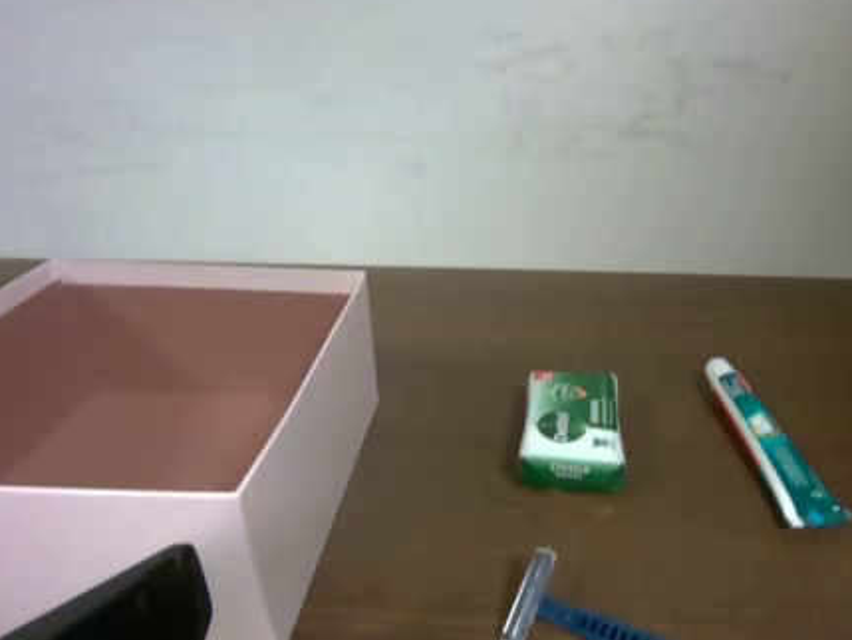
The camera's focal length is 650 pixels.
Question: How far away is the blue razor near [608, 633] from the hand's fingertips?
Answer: 8 inches

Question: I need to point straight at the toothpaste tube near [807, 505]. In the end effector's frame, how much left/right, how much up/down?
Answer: right: 6 inches, down: 6 inches

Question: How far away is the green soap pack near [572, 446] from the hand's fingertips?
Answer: 10 inches

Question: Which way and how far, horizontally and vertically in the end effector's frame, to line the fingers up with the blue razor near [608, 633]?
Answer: right: 2 inches, down: 6 inches

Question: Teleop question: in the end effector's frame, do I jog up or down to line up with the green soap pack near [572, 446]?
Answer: down

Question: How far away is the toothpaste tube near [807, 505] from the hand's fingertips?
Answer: 11 inches

